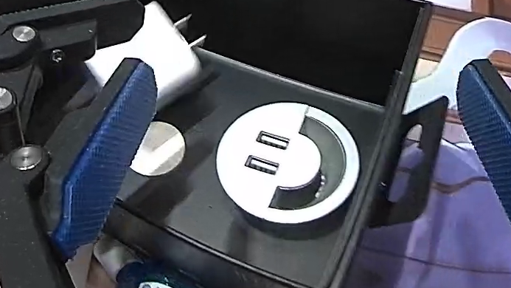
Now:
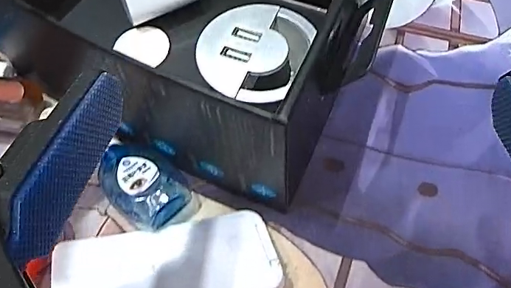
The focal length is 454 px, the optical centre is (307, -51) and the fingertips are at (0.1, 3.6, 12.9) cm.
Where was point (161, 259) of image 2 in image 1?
out of view
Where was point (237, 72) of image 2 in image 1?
[264, 187]
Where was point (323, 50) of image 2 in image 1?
[378, 181]
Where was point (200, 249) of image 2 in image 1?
out of view
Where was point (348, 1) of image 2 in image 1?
[396, 115]
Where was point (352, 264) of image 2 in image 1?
out of view
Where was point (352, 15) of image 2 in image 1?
[399, 130]
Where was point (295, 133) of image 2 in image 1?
[345, 265]
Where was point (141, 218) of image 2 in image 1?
out of view
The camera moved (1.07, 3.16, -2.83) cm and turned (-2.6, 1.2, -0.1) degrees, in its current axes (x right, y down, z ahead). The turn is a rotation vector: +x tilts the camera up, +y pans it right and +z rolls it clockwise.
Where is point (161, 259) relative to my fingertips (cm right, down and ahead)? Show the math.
Match in image 1: out of view, so can't triangulate
Estimated depth: about 12.7 cm
Right of the camera: about -5.2 cm
Down from the camera: about 11.0 cm
From the fingertips = (right, down, depth) - fingertips = (-5.2, 11.0, 12.7) - (0.1, 3.6, 12.9) = (-5.3, 7.4, -0.2) cm
Between the fingers? no
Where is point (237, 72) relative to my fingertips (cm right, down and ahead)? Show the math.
Match in image 1: (264, 187)
Lens distortion: too large to triangulate
Estimated depth: about 19.3 cm
Right of the camera: about -3.1 cm
Down from the camera: about 5.4 cm
From the fingertips = (right, down, depth) - fingertips = (-3.1, 5.4, 19.3) - (0.1, 3.6, 12.9) = (-3.2, 1.8, 6.4) cm
Between the fingers? no
